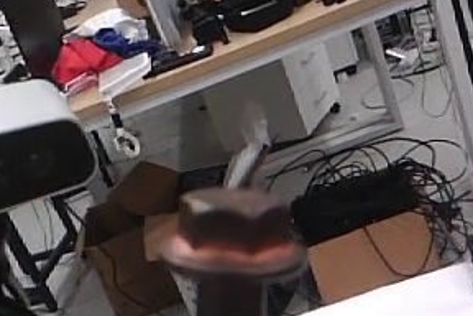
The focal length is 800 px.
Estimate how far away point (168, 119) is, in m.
3.66
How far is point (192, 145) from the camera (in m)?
3.44
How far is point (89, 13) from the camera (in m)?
2.91
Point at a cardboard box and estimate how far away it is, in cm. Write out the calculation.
Position in the image: (390, 250)
Opposite edges: (316, 275), (430, 238)
Size in pixels = sqrt((430 - 316)^2 + (275 - 238)^2) = 120 px
Actual size ≈ 29.2 cm
Distance = focal length * actual size / size in pixels = 800 * 29.2 / 120 = 194.7 cm
